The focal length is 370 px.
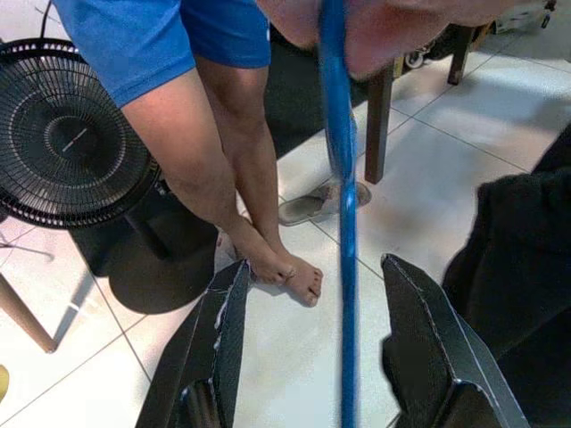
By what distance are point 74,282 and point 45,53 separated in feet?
2.000

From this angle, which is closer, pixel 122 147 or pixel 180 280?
pixel 122 147

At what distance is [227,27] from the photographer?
54.1 cm

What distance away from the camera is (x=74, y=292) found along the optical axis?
0.945 m

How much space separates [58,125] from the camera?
2.010 ft

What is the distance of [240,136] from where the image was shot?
26.93 inches

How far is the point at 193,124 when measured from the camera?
0.473 m

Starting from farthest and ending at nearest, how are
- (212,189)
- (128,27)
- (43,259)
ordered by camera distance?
(43,259) → (212,189) → (128,27)

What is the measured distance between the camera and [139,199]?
2.311ft

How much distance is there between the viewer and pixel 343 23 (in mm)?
93

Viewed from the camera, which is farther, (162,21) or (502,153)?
(502,153)

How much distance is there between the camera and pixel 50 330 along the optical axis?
886mm

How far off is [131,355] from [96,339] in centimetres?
10.6

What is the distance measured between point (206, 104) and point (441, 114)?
3.159ft

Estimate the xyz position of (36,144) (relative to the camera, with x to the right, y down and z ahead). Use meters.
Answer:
(-0.421, -0.113, 0.600)

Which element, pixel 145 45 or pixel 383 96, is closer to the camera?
pixel 145 45

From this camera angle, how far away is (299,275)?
82.7 cm

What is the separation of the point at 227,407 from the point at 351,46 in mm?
92

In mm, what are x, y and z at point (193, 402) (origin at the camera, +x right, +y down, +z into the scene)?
(-18, 35, 66)

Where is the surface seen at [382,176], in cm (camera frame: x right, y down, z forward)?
(27.0, -10.4, 106.5)

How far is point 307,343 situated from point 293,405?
126 millimetres

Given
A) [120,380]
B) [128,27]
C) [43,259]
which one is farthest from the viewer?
[43,259]

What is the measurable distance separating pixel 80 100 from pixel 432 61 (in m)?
1.274
